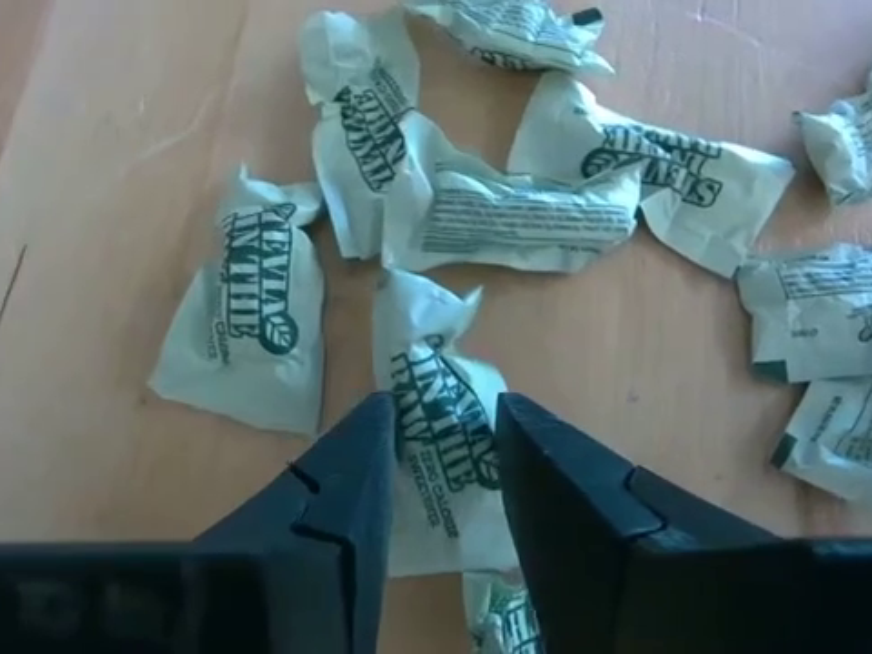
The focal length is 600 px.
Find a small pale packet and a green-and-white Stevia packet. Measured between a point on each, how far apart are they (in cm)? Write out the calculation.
Small pale packet: at (451, 533), depth ≈ 10.7 cm
Green-and-white Stevia packet: at (358, 55), depth ≈ 13.3 cm
Difference in the image plane ≈ 10.0 cm
Depth difference = 13.3 - 10.7 = 2.6 cm
Total distance = sqrt(difference in the image plane^2 + depth difference^2) = sqrt(10.0^2 + 2.6^2) = 10.3 cm
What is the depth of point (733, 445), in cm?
12.0
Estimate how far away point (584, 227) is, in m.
0.118
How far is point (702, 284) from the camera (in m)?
0.129
